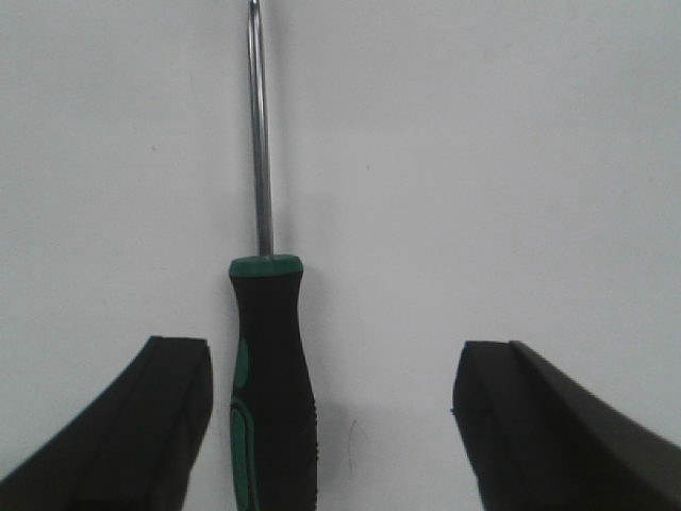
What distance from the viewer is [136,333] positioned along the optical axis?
20.7cm

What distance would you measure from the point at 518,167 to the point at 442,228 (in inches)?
1.45

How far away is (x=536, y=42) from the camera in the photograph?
0.198 metres

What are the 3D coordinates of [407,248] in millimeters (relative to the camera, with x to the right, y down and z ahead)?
(26, 4, 203)

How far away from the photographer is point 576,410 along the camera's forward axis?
8.5 centimetres

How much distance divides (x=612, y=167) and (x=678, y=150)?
25mm

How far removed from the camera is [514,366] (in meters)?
0.106

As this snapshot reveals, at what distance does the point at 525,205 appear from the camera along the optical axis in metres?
0.202

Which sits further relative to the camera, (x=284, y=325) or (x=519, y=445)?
(x=284, y=325)

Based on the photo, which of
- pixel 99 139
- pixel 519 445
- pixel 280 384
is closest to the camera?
pixel 519 445

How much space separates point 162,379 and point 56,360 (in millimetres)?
140

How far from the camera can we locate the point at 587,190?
0.201 metres

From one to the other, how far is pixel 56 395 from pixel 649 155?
0.245m

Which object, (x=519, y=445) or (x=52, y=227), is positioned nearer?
(x=519, y=445)

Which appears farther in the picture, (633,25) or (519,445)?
(633,25)

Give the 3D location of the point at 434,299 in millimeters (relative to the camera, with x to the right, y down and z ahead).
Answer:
(37, 24, 204)

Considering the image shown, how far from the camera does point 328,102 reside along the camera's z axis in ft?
0.658

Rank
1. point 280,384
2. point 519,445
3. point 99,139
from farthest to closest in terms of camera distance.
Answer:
point 99,139, point 280,384, point 519,445

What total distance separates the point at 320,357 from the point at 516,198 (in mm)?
97

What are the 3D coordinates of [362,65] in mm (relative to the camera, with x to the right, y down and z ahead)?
(9, -65, 199)

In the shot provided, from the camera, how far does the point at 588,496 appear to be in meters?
0.073

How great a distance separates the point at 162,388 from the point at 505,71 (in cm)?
16.7

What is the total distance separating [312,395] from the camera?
0.193 metres
